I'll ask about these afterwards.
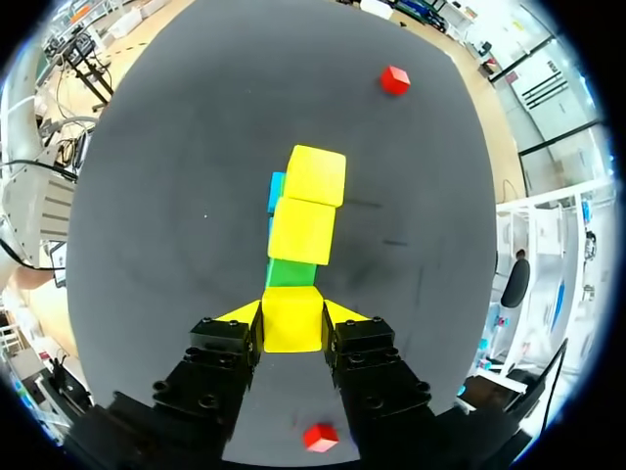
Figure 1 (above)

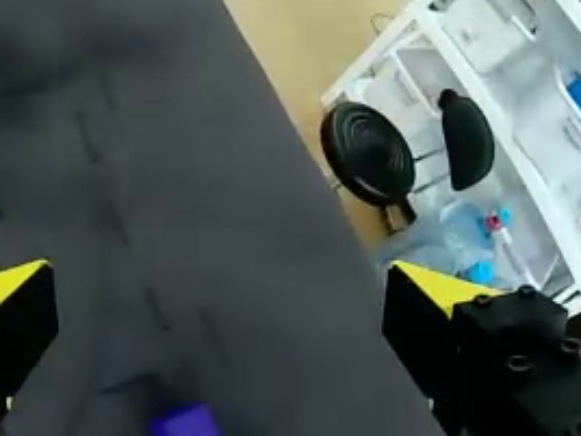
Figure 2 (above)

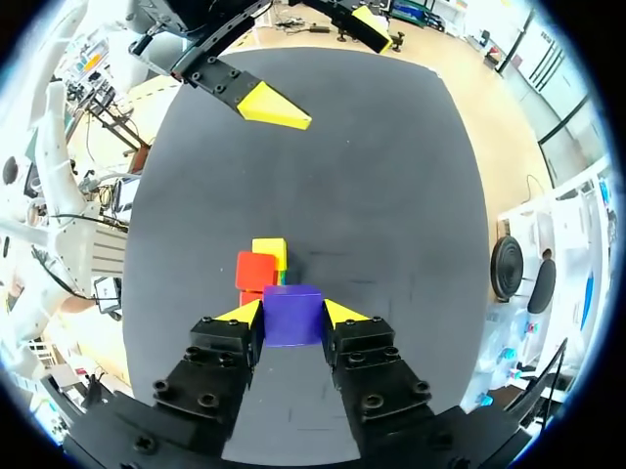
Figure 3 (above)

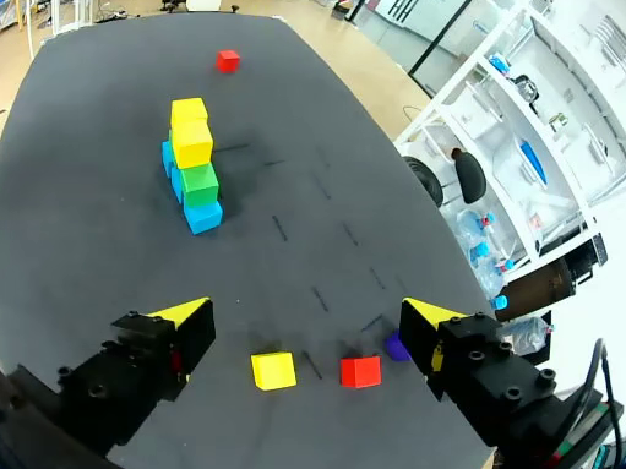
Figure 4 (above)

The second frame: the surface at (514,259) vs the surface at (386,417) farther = the surface at (514,259)
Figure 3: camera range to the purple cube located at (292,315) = 90 mm
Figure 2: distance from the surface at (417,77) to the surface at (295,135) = 1169 mm
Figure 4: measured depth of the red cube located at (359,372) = 221 mm
